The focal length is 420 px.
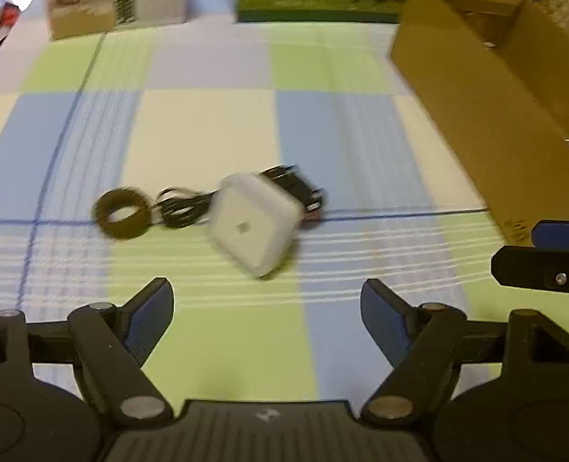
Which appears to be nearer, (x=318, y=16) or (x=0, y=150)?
(x=0, y=150)

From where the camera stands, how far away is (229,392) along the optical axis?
0.274 m

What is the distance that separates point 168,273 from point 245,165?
0.129 metres

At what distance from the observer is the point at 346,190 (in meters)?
0.391

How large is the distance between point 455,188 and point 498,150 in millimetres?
64

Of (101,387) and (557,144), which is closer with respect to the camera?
(101,387)

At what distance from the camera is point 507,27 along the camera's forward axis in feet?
1.697

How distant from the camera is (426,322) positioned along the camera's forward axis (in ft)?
0.340

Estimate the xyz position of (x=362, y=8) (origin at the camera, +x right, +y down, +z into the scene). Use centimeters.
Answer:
(11.8, -32.2, 55.2)

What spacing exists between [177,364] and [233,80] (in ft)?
1.038

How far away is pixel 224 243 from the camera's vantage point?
0.328m

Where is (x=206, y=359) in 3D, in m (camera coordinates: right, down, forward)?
(-0.054, 0.091, 0.284)

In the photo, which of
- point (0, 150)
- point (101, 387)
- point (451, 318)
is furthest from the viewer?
point (0, 150)

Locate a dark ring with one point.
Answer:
[122,213]

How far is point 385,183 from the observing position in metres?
0.404

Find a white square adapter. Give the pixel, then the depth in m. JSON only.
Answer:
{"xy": [253, 225], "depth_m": 0.307}

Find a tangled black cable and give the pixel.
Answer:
[181,209]

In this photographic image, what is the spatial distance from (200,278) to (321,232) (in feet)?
0.360

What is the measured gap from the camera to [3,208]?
317 millimetres

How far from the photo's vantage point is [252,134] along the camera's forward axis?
0.412m
